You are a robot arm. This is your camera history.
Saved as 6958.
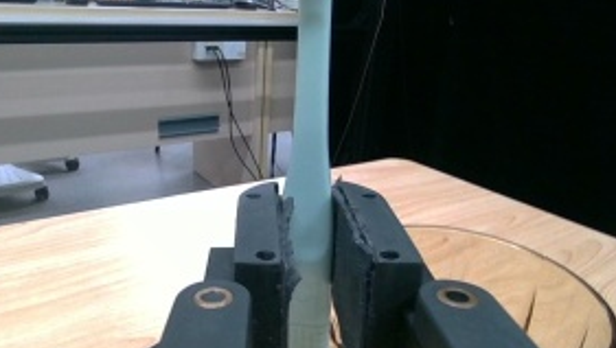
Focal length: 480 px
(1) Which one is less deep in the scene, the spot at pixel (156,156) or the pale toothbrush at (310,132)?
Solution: The pale toothbrush at (310,132)
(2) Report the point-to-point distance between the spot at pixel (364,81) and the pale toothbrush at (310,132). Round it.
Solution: ~1.4m
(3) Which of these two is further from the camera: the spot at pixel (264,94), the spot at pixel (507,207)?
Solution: The spot at pixel (264,94)
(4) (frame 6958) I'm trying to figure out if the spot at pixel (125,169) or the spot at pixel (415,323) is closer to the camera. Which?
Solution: The spot at pixel (415,323)
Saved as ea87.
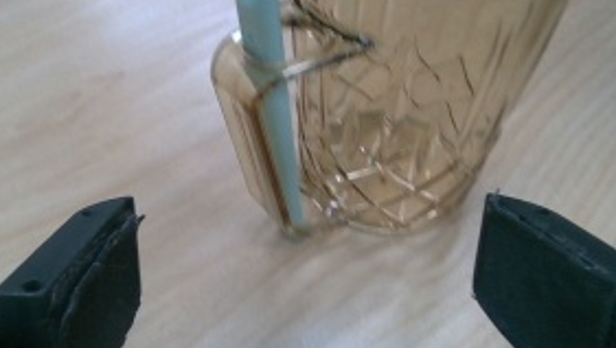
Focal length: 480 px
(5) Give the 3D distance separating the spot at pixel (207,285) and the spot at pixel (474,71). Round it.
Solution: ~0.1m
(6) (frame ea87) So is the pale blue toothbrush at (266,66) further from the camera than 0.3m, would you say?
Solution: No
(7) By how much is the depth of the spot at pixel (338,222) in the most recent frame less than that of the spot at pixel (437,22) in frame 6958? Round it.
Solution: 1.3m
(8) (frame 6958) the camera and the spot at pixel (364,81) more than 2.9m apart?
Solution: No
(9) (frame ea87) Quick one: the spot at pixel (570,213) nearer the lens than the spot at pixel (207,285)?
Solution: No
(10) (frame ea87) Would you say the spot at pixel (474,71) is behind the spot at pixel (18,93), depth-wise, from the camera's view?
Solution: No
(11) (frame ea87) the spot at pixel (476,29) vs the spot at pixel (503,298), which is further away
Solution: The spot at pixel (476,29)
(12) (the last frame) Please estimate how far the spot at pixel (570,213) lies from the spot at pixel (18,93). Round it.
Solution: ~0.3m
